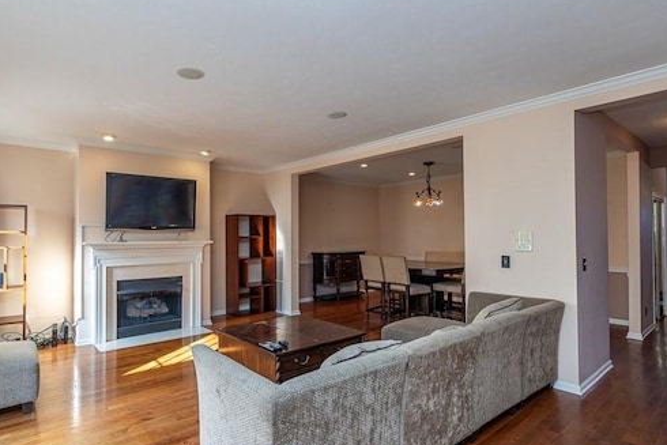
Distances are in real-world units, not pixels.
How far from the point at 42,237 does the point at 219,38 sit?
411 cm

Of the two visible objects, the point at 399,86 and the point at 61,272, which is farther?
the point at 61,272

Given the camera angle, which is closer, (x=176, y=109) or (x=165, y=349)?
(x=176, y=109)

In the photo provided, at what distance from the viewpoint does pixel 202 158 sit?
561cm

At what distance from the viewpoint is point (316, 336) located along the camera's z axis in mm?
3154

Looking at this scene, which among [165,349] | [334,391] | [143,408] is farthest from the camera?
[165,349]

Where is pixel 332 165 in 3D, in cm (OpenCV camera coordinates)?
(-4, -84, 567)

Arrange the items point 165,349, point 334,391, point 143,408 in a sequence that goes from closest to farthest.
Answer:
1. point 334,391
2. point 143,408
3. point 165,349

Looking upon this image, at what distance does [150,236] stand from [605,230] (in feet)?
17.8

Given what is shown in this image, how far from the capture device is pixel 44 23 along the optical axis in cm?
203

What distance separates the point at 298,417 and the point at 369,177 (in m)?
7.07

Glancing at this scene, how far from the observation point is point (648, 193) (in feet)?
18.4

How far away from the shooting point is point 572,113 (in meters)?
3.42

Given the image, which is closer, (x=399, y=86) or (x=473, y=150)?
(x=399, y=86)

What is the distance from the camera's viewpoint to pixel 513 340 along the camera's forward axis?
2839mm

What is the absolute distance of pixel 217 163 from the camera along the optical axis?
6.16 metres

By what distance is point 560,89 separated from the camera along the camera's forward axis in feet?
11.0

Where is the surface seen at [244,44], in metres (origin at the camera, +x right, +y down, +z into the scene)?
(-0.57, -1.12, 2.37)

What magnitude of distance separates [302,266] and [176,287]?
304 cm

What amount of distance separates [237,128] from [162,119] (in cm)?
79

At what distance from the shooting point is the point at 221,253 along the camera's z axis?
6.35m

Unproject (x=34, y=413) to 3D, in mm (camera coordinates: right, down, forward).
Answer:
(-2341, 1492, 2734)

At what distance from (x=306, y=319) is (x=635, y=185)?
456cm
